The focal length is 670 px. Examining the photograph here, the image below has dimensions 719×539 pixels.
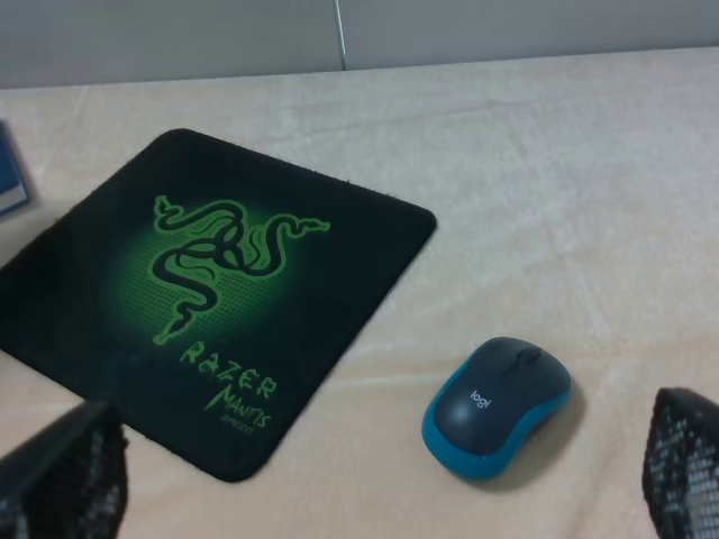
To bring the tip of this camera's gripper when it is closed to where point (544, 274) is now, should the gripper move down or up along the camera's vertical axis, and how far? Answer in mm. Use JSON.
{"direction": "up", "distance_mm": 30}

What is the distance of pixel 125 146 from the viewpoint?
0.633m

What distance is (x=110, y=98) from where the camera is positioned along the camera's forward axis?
693mm

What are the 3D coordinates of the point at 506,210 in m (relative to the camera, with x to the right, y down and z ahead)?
(0.114, -0.048, 0.522)

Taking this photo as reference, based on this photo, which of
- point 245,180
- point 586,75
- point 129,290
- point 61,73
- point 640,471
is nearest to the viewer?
point 640,471

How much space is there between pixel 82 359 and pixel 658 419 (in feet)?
1.391

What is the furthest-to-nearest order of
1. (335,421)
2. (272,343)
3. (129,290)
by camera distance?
1. (129,290)
2. (272,343)
3. (335,421)

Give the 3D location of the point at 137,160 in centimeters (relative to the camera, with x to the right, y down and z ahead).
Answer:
(-19.8, -10.2, 61.3)

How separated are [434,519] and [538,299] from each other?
169 mm

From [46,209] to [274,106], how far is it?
8.87 inches

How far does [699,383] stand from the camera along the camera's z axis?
405 mm

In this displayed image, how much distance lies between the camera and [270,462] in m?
0.401

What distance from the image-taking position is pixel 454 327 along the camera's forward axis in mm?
452

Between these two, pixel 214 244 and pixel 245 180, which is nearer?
pixel 214 244

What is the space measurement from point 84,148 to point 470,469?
47.1 cm

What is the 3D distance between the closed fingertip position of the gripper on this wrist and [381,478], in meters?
0.281

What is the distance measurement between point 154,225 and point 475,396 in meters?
0.309

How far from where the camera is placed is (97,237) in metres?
0.547

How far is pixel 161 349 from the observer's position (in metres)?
0.463

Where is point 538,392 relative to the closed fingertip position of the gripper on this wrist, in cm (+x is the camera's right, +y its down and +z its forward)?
(9.5, 3.5, 25.6)

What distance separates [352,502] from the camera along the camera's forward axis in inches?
14.95

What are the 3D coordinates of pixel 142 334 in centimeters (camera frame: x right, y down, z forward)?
(-15.0, 4.3, 47.4)

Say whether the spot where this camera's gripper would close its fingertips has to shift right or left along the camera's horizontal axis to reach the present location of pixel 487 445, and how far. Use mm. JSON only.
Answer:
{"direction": "right", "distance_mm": 64}

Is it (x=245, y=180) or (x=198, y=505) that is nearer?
(x=198, y=505)

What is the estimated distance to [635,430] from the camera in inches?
15.30

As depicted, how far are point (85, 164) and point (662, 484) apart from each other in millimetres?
601

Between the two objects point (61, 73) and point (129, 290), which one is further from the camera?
point (61, 73)
